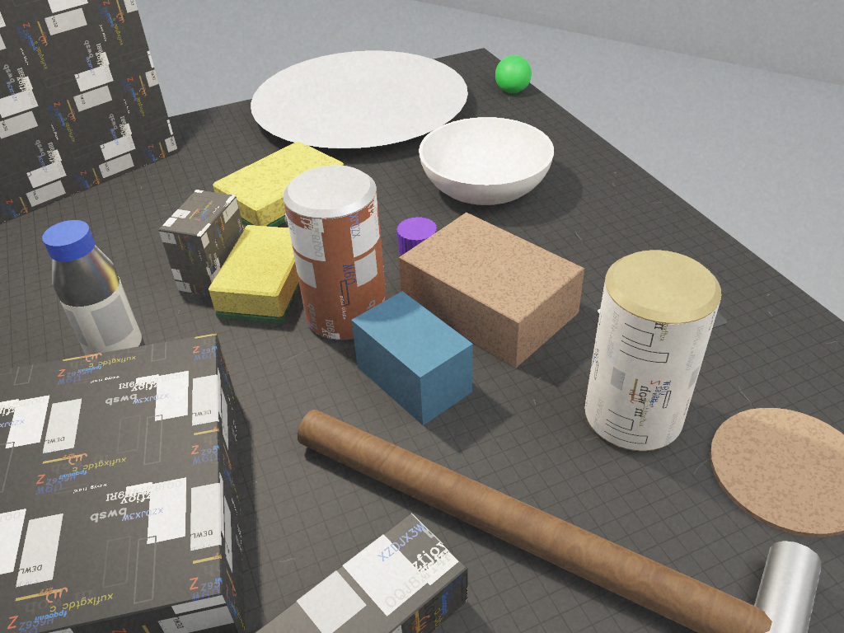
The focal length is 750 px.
Please tell me the depth of the box at (492, 287) as seen from the camera. (in cm) Roughly is fine. Write numbers in words.
fifty-six centimetres
The sponge at (257, 277) is further than the bottle at (90, 290) by how much? (in cm) Roughly is fine. Write numbers in words.
nine centimetres
Pixel (329, 288) — depth? (in cm) Roughly is fine. Write numbers in words.
fifty-five centimetres
Which has the larger distance to the camera, pixel (451, 52) or the coaster at (782, 470)?
pixel (451, 52)
The bottle at (90, 290) from the sponge at (257, 277), distance? (in cm) Roughly is fine. Write numbers in words.
thirteen centimetres
Compare pixel (805, 530) with pixel (42, 622): which one is closer to the camera?
pixel (42, 622)
How much distance separates the camera from pixel (73, 114)? (in cm) Roughly is fine. Write numbers in words.
seventy-three centimetres
Let me know whether pixel (161, 83) is farther from the camera than 200 centimetres. Reply YES or NO.
YES
